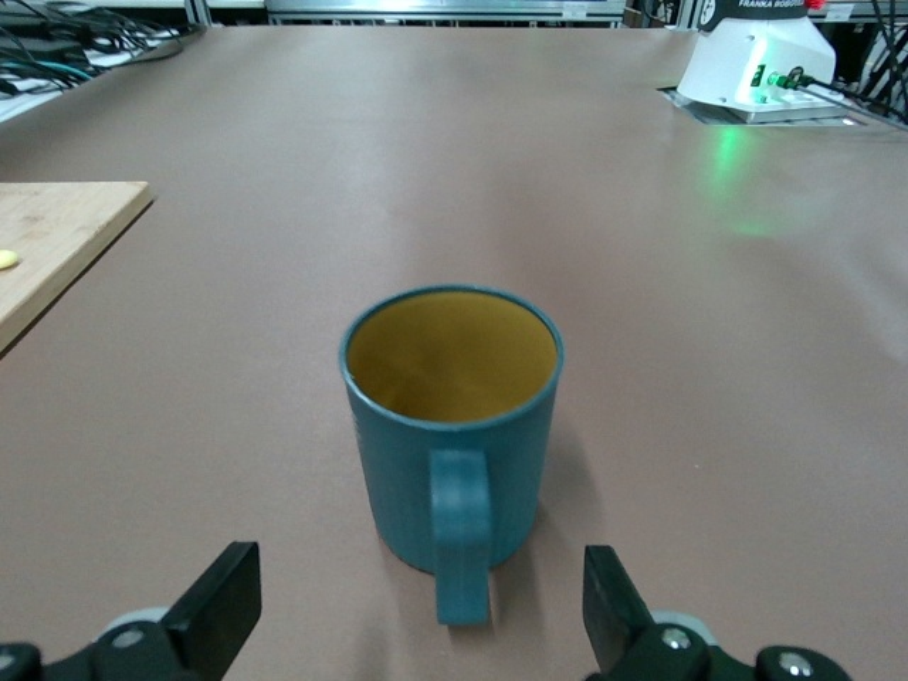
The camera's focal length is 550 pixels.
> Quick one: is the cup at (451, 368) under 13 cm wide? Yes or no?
Yes.
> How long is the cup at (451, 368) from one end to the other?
13.1 cm.
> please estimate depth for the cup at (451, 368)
25.4 cm.
